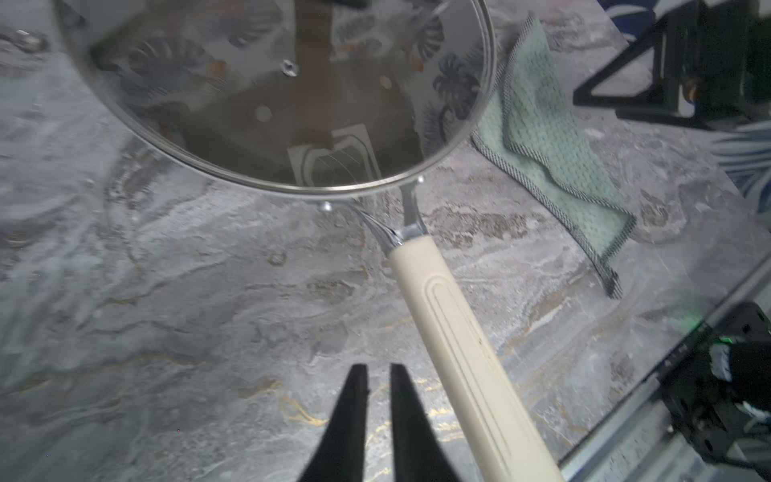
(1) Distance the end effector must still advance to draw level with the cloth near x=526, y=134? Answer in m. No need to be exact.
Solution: 0.27
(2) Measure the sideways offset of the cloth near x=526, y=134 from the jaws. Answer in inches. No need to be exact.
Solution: right: 7
